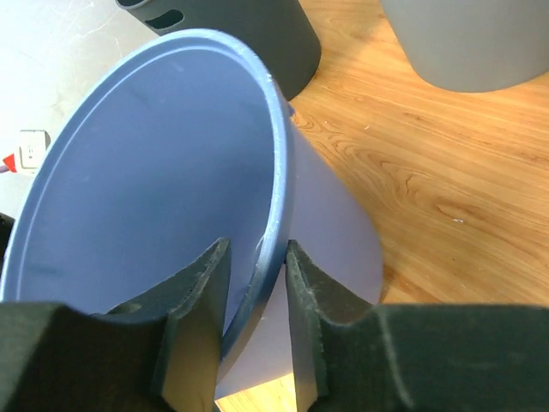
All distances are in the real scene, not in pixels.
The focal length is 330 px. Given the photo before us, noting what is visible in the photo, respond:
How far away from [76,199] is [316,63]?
15.61 inches

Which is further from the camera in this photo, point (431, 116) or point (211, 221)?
point (431, 116)

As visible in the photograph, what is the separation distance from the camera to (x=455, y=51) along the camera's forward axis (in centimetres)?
32.1

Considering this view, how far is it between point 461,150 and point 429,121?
5.4cm

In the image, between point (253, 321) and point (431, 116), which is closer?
point (253, 321)

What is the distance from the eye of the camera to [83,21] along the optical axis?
57.7cm

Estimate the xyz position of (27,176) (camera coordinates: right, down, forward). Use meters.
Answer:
(-0.468, -0.053, 0.630)

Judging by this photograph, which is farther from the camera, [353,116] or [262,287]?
[353,116]

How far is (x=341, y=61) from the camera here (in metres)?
0.496

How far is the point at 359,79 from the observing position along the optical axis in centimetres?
46.7

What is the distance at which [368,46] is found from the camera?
47.6 cm

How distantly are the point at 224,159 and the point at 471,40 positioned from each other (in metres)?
0.249

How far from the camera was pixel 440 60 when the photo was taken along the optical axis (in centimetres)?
34.5

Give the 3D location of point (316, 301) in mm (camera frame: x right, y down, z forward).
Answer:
(11, 23, 80)

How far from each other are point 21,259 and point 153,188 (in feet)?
0.357

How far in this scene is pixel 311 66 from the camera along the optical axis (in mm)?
505

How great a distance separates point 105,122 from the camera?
259 millimetres

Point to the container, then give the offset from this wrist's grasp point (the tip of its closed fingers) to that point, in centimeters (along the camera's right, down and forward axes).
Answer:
(154, 172), offset (-9.5, -4.7, 13.9)
